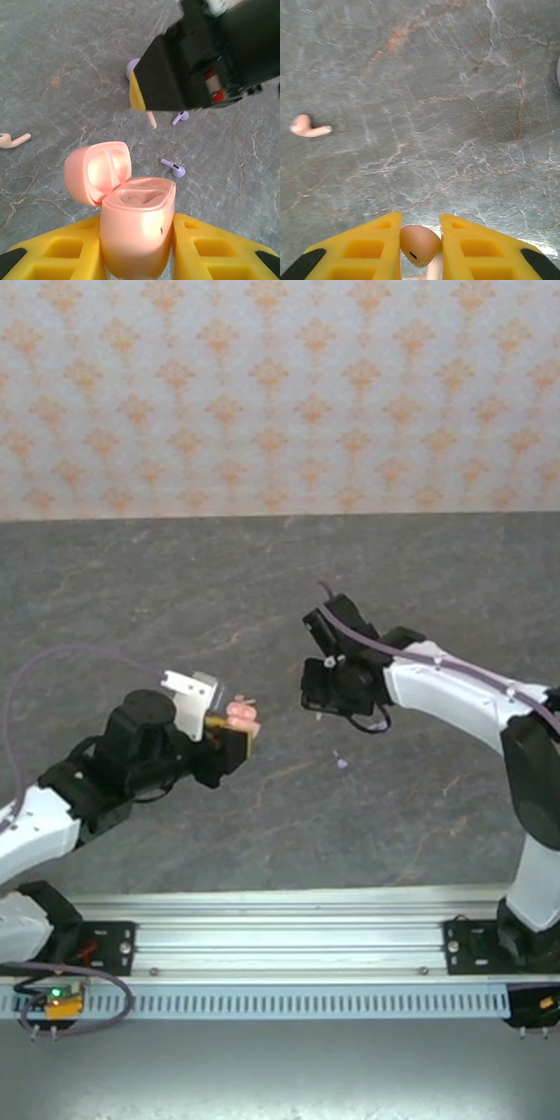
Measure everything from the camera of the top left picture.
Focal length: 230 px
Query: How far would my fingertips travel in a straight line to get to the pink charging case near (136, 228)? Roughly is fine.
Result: Looks like 0.03m.
